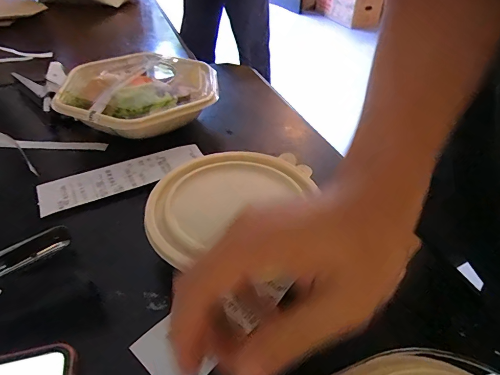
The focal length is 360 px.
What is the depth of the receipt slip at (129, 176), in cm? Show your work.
Endpoints: (38, 201), (200, 151)
True size ≈ 18.6 cm
Apparent size = √((200 − 38)² + (201 − 151)²) = 170 px
Depth = focal length × true size / apparent size = 360 × 18.6 / 170 = 39.4 cm
